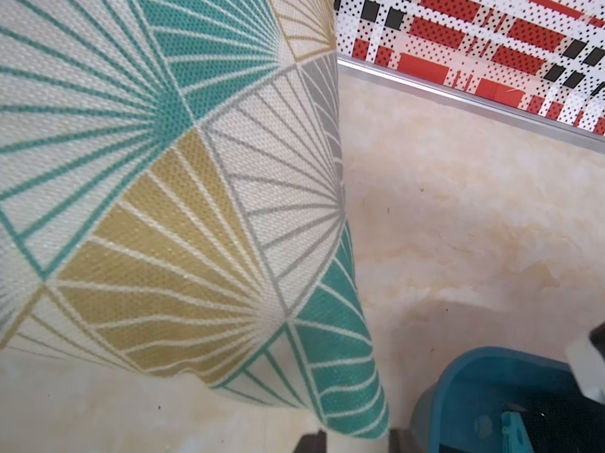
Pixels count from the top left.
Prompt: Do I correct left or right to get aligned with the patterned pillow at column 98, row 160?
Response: Pretty sure it's left.

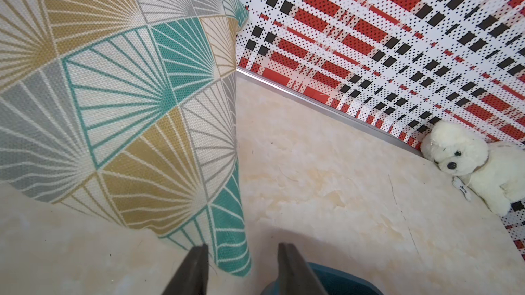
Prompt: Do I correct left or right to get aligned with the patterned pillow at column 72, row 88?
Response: Pretty sure it's left.

